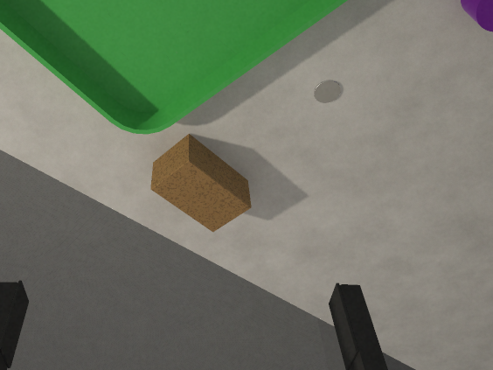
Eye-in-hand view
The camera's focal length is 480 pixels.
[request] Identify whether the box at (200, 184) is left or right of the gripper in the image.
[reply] Right
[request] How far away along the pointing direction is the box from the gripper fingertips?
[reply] Approximately 0.29 m
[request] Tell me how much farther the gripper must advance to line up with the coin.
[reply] Approximately 0.33 m
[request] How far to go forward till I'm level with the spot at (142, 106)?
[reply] Approximately 0.33 m
